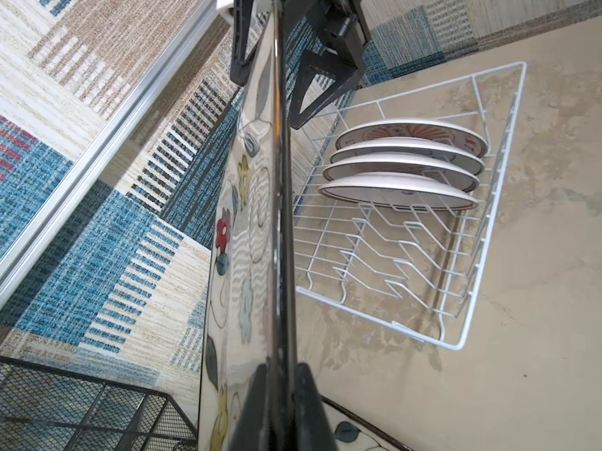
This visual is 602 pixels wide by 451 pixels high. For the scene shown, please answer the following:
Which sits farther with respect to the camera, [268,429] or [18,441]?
[18,441]

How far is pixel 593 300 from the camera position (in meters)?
0.32

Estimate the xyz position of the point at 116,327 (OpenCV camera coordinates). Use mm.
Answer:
(-296, 151, 467)

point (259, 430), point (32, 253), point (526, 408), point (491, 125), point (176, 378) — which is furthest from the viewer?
point (176, 378)

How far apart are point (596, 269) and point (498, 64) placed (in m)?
0.38

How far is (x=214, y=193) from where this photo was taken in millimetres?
567

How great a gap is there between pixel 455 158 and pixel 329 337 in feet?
0.99

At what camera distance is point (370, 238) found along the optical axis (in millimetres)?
519

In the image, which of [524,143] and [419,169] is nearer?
[419,169]

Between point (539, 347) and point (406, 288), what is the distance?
0.486ft

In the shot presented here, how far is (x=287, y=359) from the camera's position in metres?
0.07

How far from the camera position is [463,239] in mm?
422

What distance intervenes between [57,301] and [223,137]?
0.36 meters

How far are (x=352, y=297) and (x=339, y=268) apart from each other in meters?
0.05

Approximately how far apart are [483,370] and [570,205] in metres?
0.21

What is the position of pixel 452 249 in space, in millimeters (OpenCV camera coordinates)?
(209, 30, 425)

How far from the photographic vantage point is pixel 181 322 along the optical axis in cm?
53.9

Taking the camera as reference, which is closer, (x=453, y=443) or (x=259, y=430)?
(x=259, y=430)

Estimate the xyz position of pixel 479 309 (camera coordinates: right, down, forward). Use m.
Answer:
(0.214, 0.094, 0.373)

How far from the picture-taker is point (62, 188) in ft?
1.18

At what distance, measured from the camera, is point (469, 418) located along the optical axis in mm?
329

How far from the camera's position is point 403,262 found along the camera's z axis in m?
0.46

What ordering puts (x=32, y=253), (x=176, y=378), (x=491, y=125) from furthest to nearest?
(x=176, y=378)
(x=491, y=125)
(x=32, y=253)
